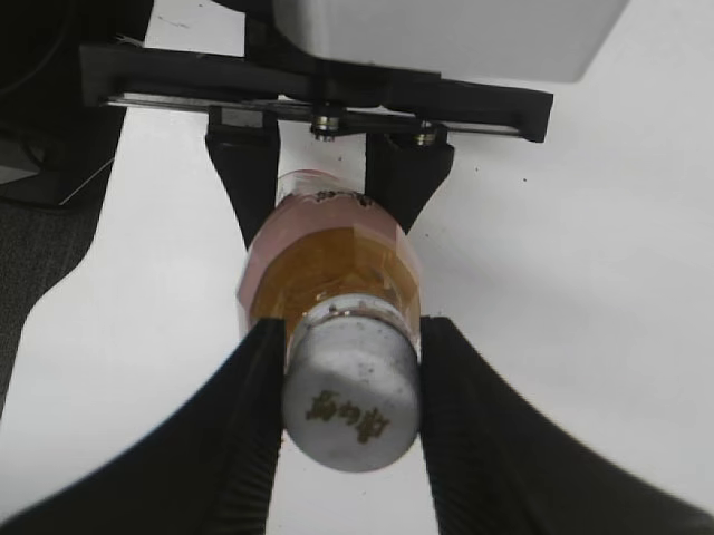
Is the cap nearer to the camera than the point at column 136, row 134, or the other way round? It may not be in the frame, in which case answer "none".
cap
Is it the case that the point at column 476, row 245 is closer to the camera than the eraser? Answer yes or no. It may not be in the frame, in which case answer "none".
none
